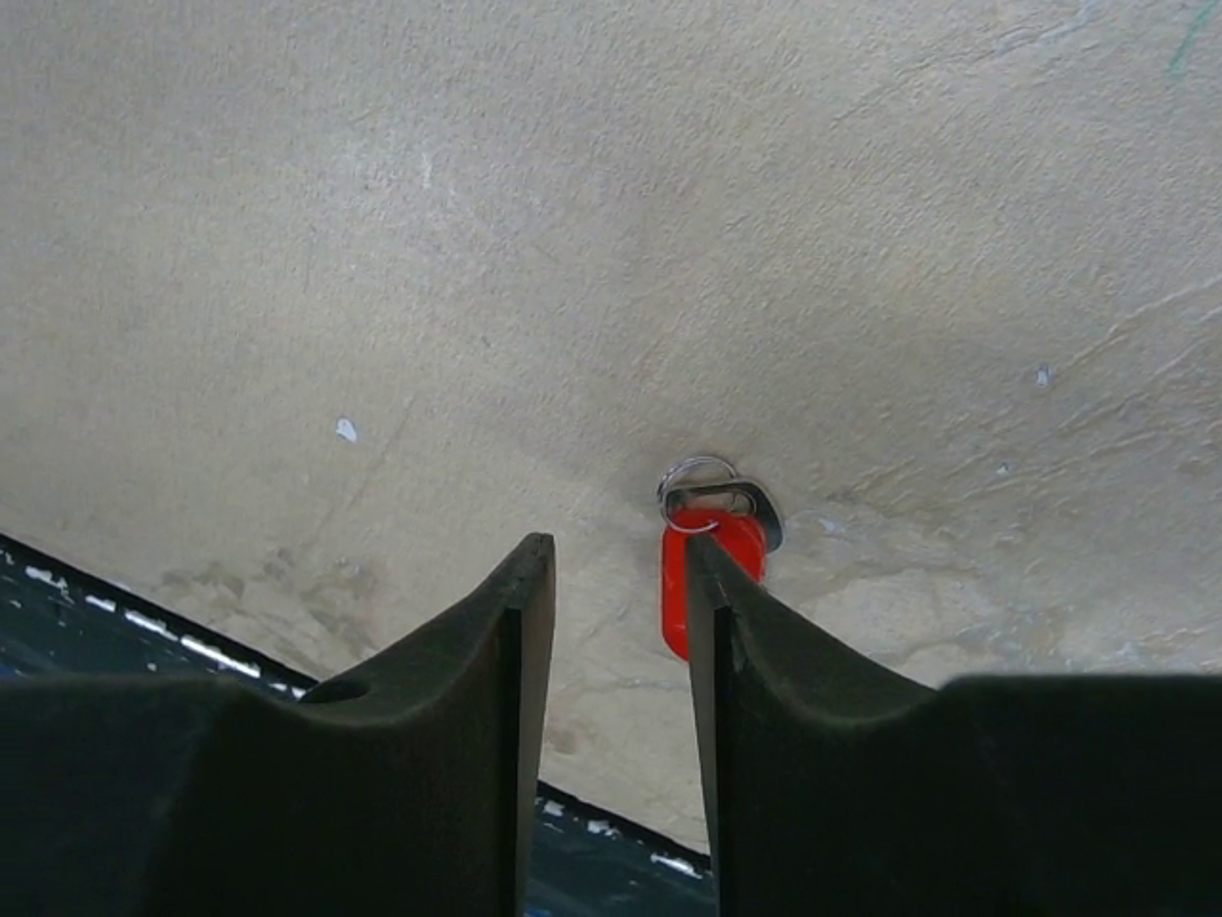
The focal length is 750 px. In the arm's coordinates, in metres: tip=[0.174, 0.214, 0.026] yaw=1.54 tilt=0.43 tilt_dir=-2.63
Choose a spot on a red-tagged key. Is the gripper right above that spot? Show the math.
Red-tagged key: at (736, 533)
Spot straight below the gripper: (637, 498)
Offset right in the picture ≈ 0.022 m
Offset up in the picture ≈ -0.003 m
Picture right, in the arm's axes = (cos(yaw), sin(yaw)) = (cos(1.54), sin(1.54)) = (0.031, 1.000)
Picture up, in the arm's axes = (-sin(yaw), cos(yaw)) = (-1.000, 0.031)
Move = offset right × picture right + offset up × picture up = 0.022 × (0.031, 1.000) + (-0.003) × (-1.000, 0.031) = (0.004, 0.022) m
Target = tip + move = (0.174, 0.214) + (0.004, 0.022) = (0.178, 0.236) m
Length of the move = √(0.004² + 0.022²) = 0.022 m
Lined up (within 0.02 m)? 0.022 ≥ 0.02, so no
